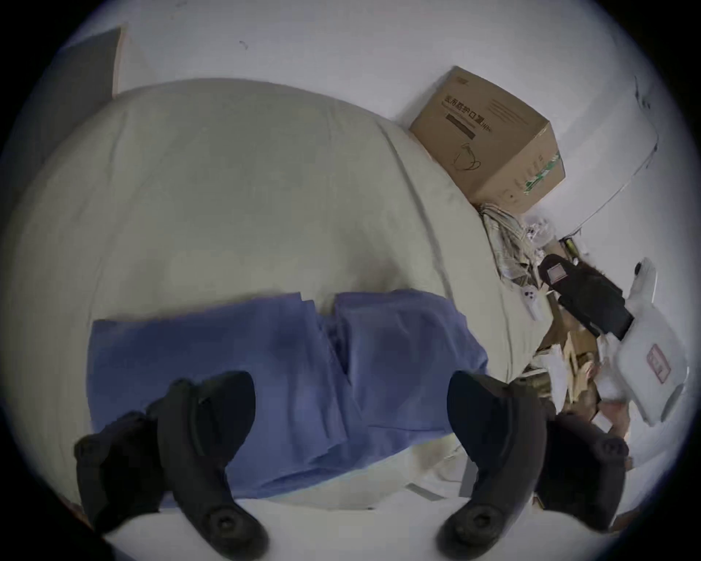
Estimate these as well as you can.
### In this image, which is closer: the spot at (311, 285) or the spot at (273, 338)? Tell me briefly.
Going with the spot at (273, 338).

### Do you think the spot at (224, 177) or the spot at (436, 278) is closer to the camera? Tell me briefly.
It's the spot at (224, 177).

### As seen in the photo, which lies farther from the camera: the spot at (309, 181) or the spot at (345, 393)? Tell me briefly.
Farther: the spot at (309, 181)

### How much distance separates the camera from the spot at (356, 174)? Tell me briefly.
It's about 37.1 centimeters away.

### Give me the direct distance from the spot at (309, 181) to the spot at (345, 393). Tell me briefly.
Approximately 29.4 centimeters.

